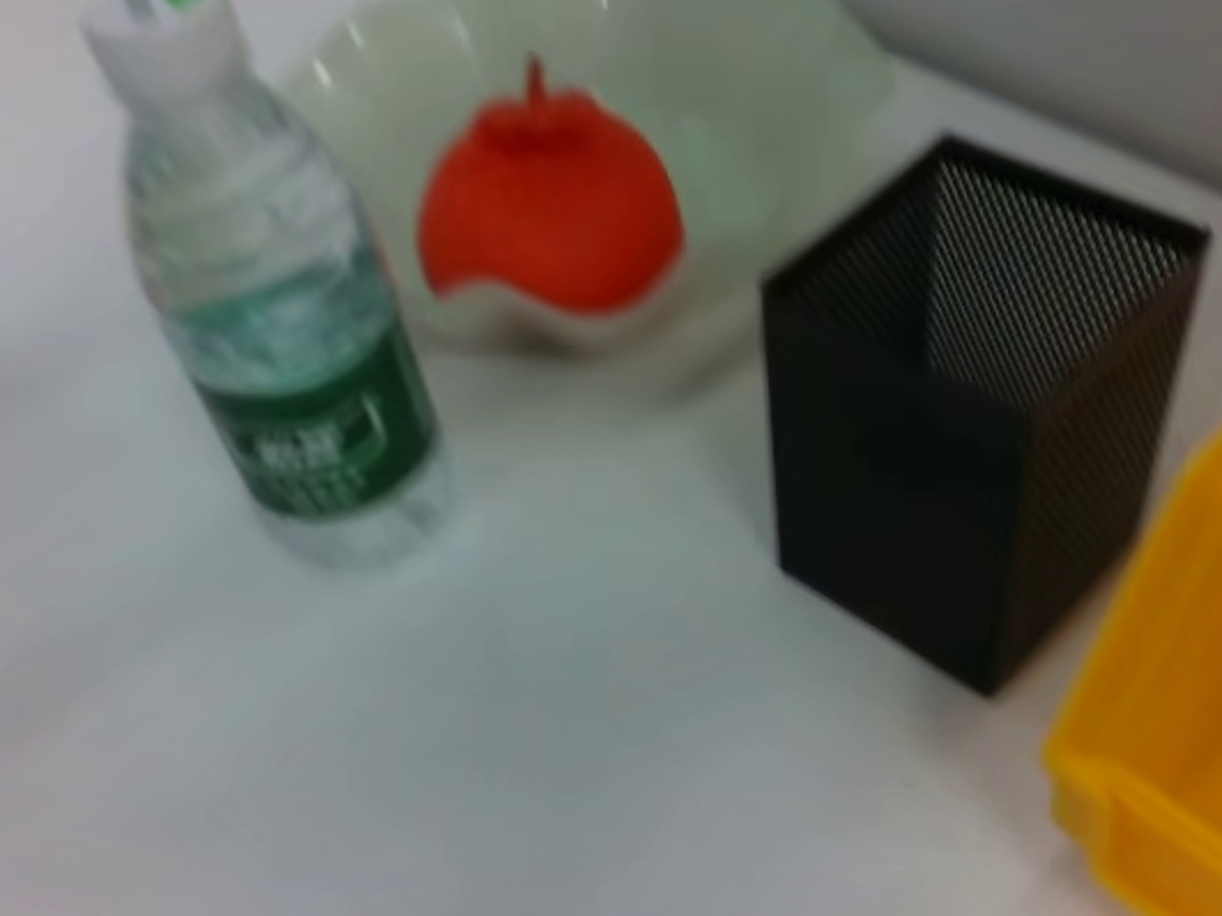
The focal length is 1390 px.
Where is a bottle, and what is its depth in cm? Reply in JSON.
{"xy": [247, 226], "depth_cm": 33.2}
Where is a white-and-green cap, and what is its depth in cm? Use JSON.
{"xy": [164, 35], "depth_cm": 30.1}
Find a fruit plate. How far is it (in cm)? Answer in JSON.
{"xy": [737, 65], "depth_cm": 52.6}
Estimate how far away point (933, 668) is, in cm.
37.0
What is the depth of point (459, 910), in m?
0.34
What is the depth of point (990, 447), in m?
0.29
